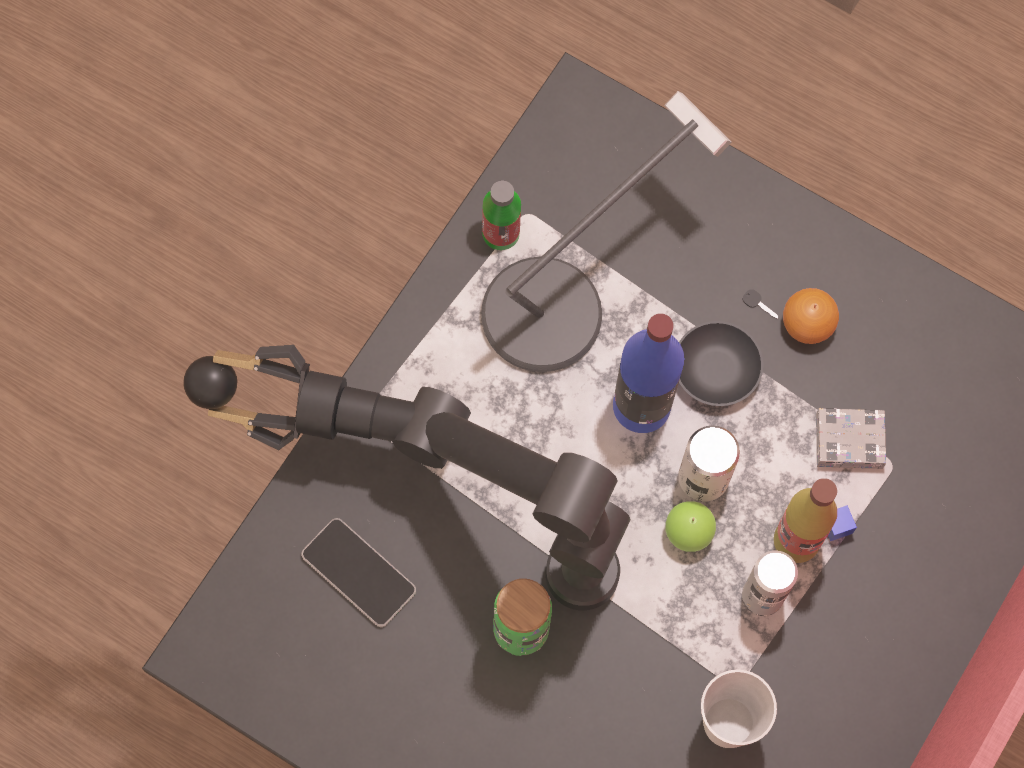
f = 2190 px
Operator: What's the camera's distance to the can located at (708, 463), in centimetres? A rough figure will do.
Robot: 269 cm
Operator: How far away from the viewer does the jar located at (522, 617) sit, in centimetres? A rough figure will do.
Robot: 261 cm
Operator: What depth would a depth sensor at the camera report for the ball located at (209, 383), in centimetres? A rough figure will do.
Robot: 270 cm
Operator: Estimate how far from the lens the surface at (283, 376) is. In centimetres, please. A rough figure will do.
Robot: 270 cm
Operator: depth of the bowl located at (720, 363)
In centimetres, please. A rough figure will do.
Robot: 286 cm
